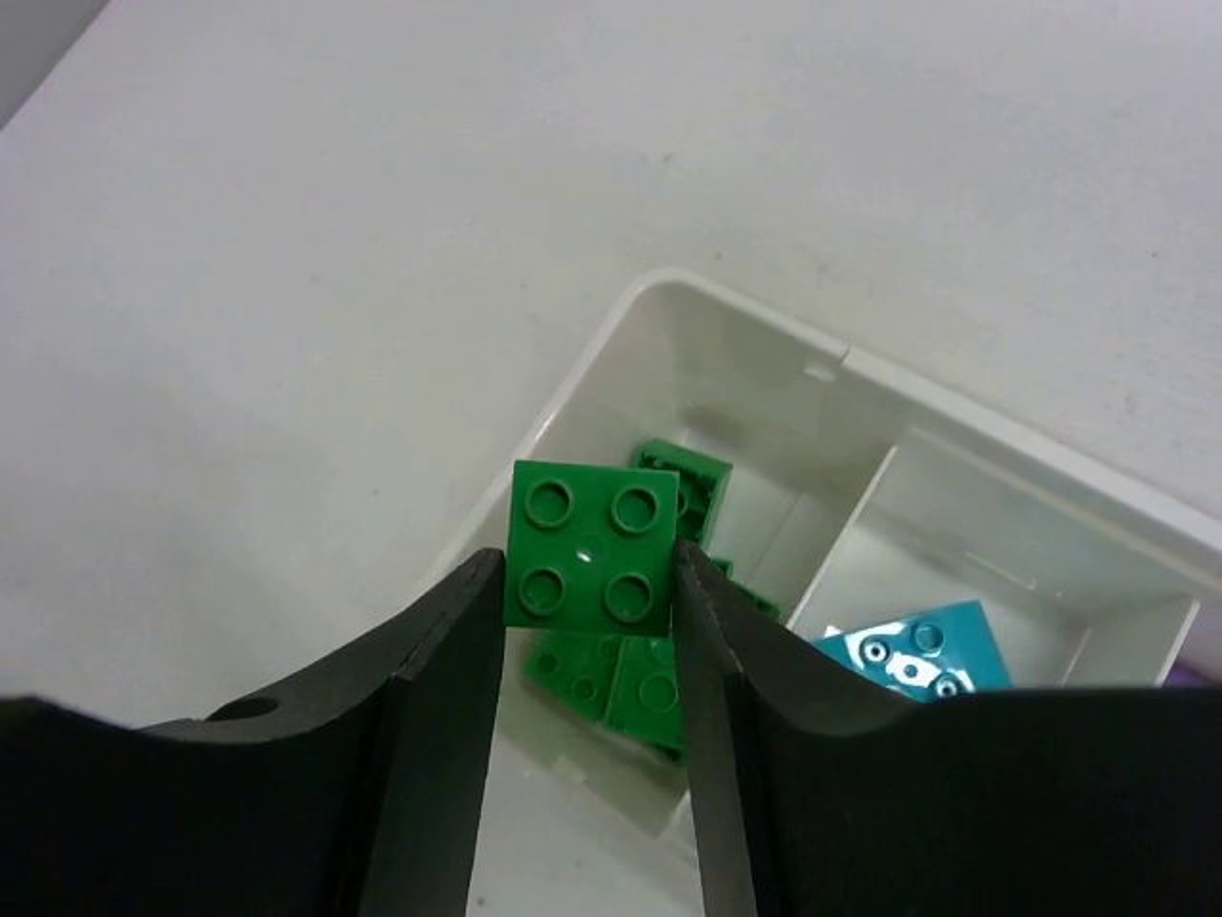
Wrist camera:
camera range to the green lego located at (592, 530) (inches)	5.6
the green lego located at (592, 530) measured width (inches)	1.2
depth to the green brick located at (569, 663) (inches)	10.3
